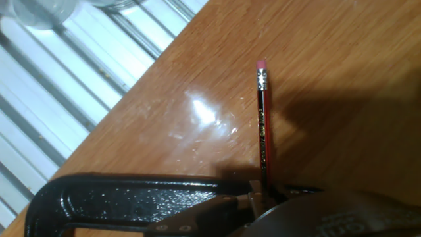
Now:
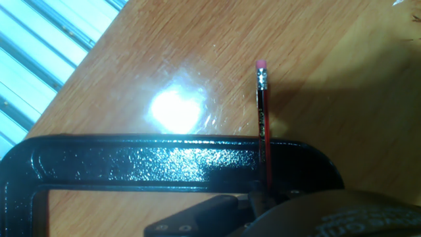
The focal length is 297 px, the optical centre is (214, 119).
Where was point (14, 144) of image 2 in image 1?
[46, 180]
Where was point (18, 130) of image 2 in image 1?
[50, 165]
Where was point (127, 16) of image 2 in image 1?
[161, 66]
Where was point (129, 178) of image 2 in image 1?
[152, 220]
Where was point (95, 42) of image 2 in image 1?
[129, 87]
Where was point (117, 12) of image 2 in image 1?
[153, 60]
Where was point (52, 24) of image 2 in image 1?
[89, 67]
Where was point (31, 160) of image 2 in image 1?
[61, 198]
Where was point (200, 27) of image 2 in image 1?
[230, 80]
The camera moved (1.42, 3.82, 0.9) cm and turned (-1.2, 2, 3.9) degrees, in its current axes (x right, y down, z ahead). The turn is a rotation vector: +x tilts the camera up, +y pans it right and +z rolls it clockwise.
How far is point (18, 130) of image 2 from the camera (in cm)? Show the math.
Match in image 1: (50, 165)
Lens distortion: small
Without the rotation = (50, 165) rotated by (1.2, -2, -3.9) degrees = (40, 171)
Shift in y = 171 - 130 = 41 px
Pixels from centre = 171 - 119 = 52 px
Depth = (focal length * move down - pixels from centre * move ahead) / shift = (297 * 3.82 - 52 * 0.9) / 41 = (1134.54 - 46.8) / 41 = 1087.74 / 41 = 26.5 cm
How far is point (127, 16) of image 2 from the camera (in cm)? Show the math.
Match in image 1: (161, 66)
Lens distortion: small
Without the rotation = (161, 66) rotated by (1.2, -2, -3.9) degrees = (146, 63)
Shift in y = 63 - 16 = 47 px
Pixels from centre = 63 - 119 = -56 px
Depth = (focal length * move down - pixels from centre * move ahead) / shift = (297 * 3.82 - (-56) * 0.9) / 47 = (1134.54 - (-50.4)) / 47 = 1184.94 / 47 = 25.2 cm
